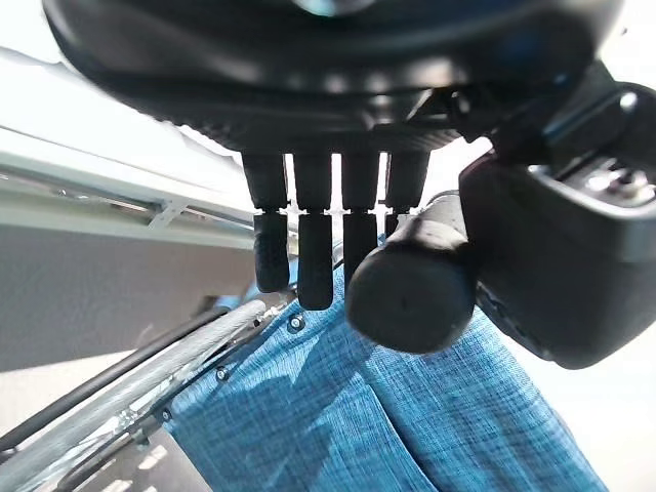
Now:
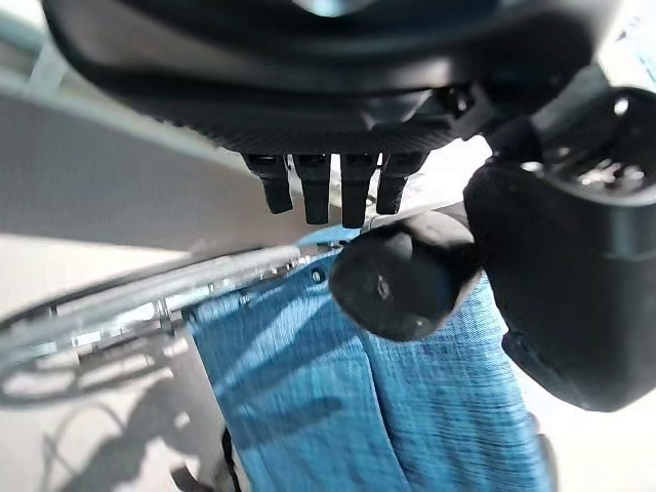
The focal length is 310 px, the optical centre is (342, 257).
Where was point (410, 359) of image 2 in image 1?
[414, 375]
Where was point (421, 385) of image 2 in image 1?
[433, 398]
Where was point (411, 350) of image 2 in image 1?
[413, 365]
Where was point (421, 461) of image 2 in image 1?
[458, 478]
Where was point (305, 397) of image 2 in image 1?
[319, 455]
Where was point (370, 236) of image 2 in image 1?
moved
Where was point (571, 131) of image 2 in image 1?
on the gripper
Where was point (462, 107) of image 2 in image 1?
on the gripper
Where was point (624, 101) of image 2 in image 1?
on the gripper
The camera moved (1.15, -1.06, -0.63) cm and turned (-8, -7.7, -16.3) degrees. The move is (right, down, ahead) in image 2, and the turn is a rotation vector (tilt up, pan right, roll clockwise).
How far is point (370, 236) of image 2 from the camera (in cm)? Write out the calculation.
Same point in image 1: it moved, so can't triangulate
Estimated depth ≈ 8.9 cm
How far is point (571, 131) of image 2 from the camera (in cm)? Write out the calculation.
Same point in image 1: it moves with the camera, so can't triangulate
Estimated depth ≈ 5.7 cm
